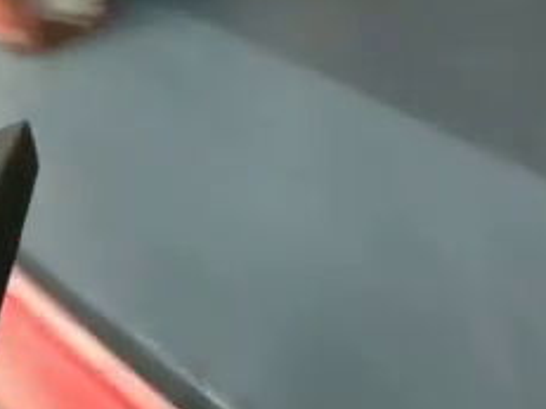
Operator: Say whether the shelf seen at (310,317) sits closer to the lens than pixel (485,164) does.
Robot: Yep.
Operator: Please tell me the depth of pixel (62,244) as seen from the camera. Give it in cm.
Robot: 22.1 centimeters.
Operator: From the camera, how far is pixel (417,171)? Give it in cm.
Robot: 23.7 centimeters.
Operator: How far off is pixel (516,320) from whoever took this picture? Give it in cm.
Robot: 19.6 centimeters.
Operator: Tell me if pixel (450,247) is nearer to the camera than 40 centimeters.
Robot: Yep.
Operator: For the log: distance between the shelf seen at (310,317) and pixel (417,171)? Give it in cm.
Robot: 6.5 centimeters.
